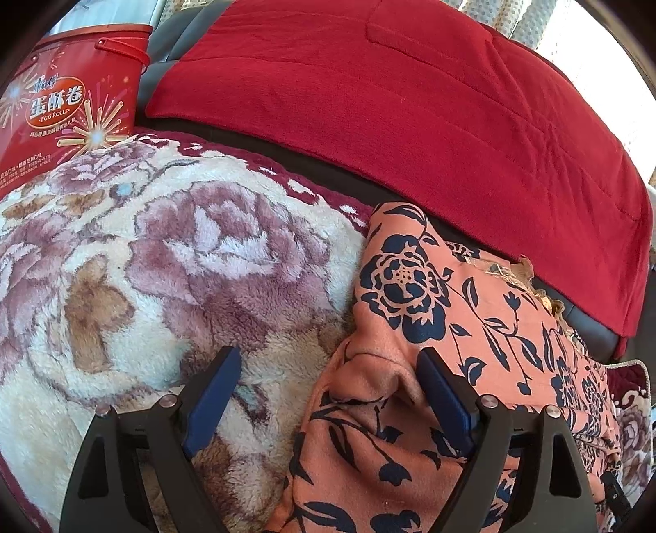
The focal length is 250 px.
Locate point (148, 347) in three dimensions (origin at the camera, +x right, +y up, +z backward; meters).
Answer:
(-0.079, -0.029, -0.088)

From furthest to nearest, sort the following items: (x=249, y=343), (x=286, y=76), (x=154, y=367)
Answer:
1. (x=286, y=76)
2. (x=249, y=343)
3. (x=154, y=367)

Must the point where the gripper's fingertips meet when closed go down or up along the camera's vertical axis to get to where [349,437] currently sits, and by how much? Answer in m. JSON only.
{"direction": "down", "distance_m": 0.031}

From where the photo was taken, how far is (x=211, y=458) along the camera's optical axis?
0.074m

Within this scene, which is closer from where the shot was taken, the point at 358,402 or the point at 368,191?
the point at 358,402

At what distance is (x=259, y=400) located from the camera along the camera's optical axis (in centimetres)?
10.2

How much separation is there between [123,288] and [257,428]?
92mm

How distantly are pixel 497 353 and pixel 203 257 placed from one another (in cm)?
19.3

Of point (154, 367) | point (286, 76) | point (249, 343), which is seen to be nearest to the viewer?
point (154, 367)

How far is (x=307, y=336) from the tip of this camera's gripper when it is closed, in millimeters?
11

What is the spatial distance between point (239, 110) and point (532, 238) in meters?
0.452

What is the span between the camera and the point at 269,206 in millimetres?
185

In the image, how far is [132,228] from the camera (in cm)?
11.5

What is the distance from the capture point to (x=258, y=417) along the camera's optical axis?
9.6 centimetres

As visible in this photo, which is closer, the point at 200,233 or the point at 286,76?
the point at 200,233

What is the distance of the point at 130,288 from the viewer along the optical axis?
0.314ft

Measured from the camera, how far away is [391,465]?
0.263 ft

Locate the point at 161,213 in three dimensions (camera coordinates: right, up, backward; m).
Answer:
(-0.105, 0.043, -0.131)

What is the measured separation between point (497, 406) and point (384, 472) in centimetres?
5.2

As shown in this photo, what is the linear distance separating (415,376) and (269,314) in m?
0.080

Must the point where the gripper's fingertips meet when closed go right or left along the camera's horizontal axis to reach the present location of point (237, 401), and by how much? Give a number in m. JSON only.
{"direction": "left", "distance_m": 0.039}

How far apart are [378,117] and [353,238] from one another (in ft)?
0.621

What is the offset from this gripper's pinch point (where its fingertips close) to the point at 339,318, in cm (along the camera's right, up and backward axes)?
(0.8, 1.2, -2.0)

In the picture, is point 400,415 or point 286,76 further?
point 286,76

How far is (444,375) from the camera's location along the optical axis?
85 millimetres

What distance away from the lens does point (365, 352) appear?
104mm

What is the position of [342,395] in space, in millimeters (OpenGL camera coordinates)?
(7, -49, -100)
